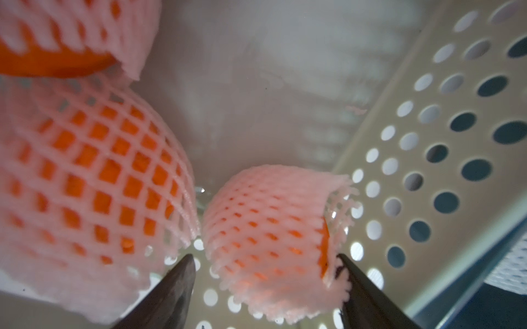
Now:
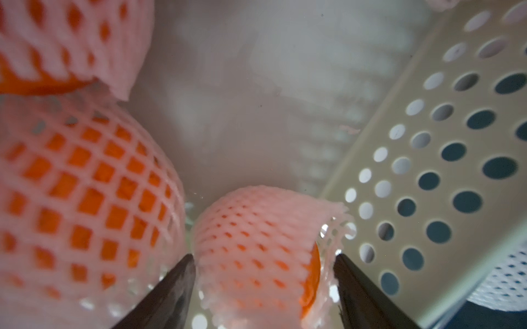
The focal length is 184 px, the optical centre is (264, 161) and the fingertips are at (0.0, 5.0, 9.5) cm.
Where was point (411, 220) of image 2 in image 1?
[418, 194]
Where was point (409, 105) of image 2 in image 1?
[416, 82]
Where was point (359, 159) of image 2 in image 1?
[367, 140]
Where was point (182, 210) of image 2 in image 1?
[192, 191]
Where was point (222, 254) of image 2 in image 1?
[233, 230]
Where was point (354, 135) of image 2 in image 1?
[360, 115]
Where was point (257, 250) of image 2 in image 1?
[268, 224]
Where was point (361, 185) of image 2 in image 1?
[368, 165]
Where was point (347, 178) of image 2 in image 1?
[354, 160]
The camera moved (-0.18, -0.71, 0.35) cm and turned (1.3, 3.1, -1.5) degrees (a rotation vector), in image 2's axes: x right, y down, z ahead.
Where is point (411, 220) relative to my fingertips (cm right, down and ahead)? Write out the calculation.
Match in image 1: (418, 194)
Lens distortion: small
With the camera's turn undone = (418, 194) rotated by (-1.3, -3.1, 1.5) degrees = (402, 201)
Parallax in y = 201 - 220 = -19 px
Pixels from centre = 201 - 161 = 40 px
Depth = (focal length * move down - pixels from centre * move ahead) / parallax = (184 * (-0.71) - 40 * 0.35) / (-19) = (-130.64 - 14) / (-19) = -144.64 / (-19) = 7.6 cm
Right of the camera = (x - centre x) * depth / focal length = (411 - 264) * 7.6 / 184 = 6.1 cm
Down from the camera = (y - centre y) * depth / focal length = (220 - 161) * 7.6 / 184 = 2.4 cm
From the fingertips = (right, down, depth) - fingertips = (6.1, 2.4, 7.6) - (0.0, 5.0, 9.5) = (6.1, -2.6, -1.9) cm
If I closed now, would that point be between the fingertips? no
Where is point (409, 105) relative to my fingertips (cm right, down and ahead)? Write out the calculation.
Match in image 1: (416, 82)
Lens distortion: small
With the camera's turn undone = (416, 82) rotated by (-1.3, -3.1, 1.5) degrees = (401, 94)
Parallax in y = 94 - 105 = -11 px
Pixels from centre = 94 - 161 = -67 px
Depth = (focal length * move down - pixels from centre * move ahead) / parallax = (184 * (-0.71) - (-67) * 0.35) / (-11) = (-130.64 - (-23.45)) / (-11) = -107.19 / (-11) = 9.7 cm
Right of the camera ≈ 7.6 cm
Down from the camera ≈ -2.8 cm
From the fingertips = (right, down, depth) - fingertips = (7.6, -2.8, 9.7) - (0.0, 5.0, 9.5) = (7.6, -7.8, 0.2) cm
If I closed now, would that point be between the fingertips? no
